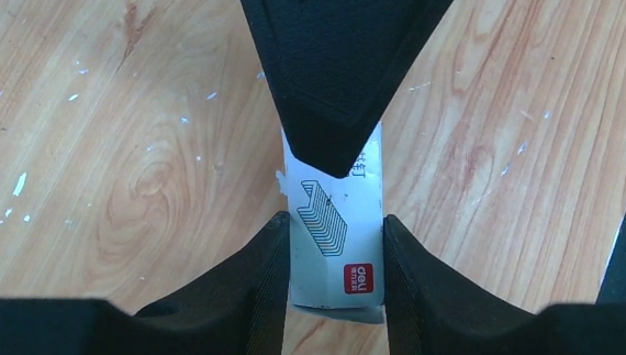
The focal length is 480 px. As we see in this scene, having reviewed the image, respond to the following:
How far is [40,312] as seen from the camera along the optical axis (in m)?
0.035

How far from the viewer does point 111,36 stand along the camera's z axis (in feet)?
0.629

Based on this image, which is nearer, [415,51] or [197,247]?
[415,51]

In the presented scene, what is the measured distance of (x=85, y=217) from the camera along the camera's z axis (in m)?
0.180

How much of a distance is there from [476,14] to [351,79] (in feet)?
0.400

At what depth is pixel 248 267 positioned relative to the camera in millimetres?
99

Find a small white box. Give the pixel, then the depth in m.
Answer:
(338, 232), 0.136 m

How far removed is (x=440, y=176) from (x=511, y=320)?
0.110m

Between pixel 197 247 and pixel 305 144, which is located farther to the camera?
pixel 197 247

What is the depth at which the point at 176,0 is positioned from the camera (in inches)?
7.60

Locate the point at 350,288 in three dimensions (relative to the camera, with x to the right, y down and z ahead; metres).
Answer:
(0.011, 0.031, 0.135)

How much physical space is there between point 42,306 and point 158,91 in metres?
0.162

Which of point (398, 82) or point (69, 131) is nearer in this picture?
point (398, 82)

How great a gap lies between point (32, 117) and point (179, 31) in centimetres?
6.6

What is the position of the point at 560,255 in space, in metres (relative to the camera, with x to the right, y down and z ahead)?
(0.090, 0.028, 0.167)

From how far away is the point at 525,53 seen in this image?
7.11 inches

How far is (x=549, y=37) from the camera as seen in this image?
0.181 m

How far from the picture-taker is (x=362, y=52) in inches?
3.37
